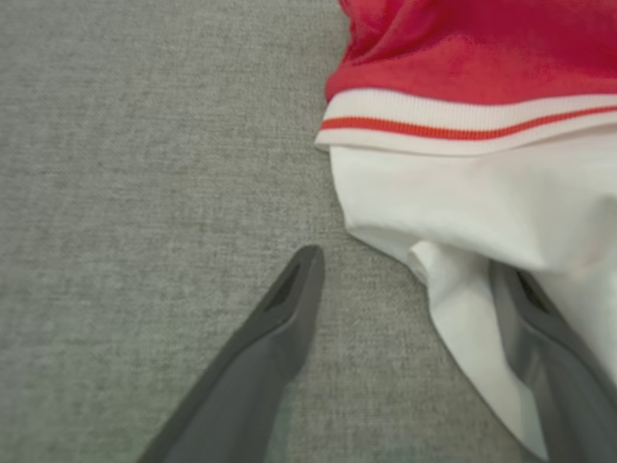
[INFO] the point at <244, 54> depth beyond the point at <103, 375>: 1.8 inches
[INFO] the point at <7, 0> distance from viewpoint: 6.2 inches
[INFO] camera range to the point at <458, 191>: 3.6 inches
[INFO] closer to camera (the point at <313, 16> vs the point at <360, 288>): the point at <360, 288>
